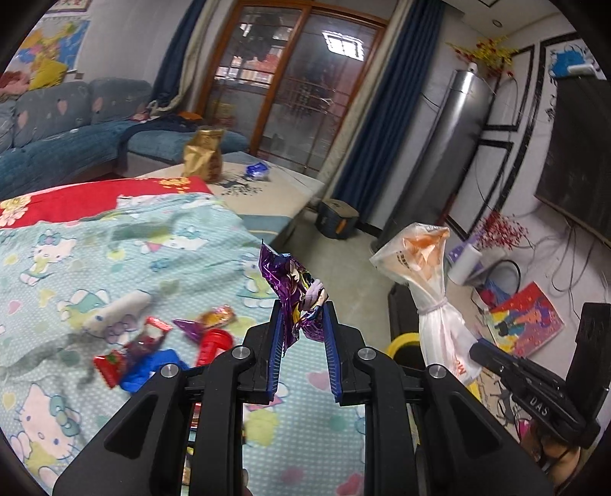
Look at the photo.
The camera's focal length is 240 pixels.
Tell me the distance between the camera and the gold bag. Answer: 0.861 m
As seen in the photo, which lies farther from the camera: pixel (238,358) or pixel (209,346)? Answer: Pixel (209,346)
Could you check if pixel (424,100) is closer to the camera than 3 m? Answer: Yes
Find a blue packet and give the pixel. Answer: (258,170)
How far away from the viewer does the Hello Kitty cloth at (115,252) sit? Answer: 0.261 m
Locate a purple foil wrapper with one point. Answer: (296,290)
